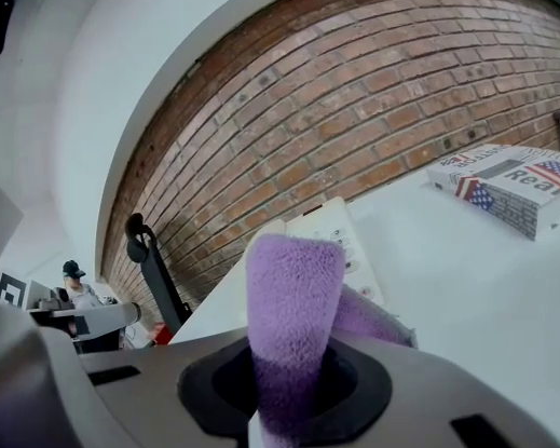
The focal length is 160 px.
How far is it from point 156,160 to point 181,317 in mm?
673

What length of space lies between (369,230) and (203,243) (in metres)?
0.68

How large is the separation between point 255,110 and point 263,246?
1.767 ft

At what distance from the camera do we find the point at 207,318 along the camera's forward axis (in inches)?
11.42

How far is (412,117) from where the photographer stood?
1.103ft

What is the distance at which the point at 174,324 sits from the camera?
59.6 centimetres

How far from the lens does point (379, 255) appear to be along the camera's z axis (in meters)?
0.19

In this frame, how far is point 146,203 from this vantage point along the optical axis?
0.74 m

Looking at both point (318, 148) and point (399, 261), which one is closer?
point (399, 261)

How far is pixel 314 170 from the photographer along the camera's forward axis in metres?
0.47

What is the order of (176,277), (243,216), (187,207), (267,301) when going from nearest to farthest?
(267,301) < (243,216) < (187,207) < (176,277)

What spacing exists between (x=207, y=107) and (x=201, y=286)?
0.85m

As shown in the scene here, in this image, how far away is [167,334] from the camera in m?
1.06

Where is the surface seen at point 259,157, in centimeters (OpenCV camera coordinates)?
(-6.6, -21.3, 50.5)

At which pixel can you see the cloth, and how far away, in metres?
[294, 292], 0.056 metres

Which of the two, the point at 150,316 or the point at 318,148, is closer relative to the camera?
the point at 318,148

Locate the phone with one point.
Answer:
[330,232]

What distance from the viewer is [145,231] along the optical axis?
26.58 inches

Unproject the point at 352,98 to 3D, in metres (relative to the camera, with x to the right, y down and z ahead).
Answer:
(0.192, -0.351, 0.374)
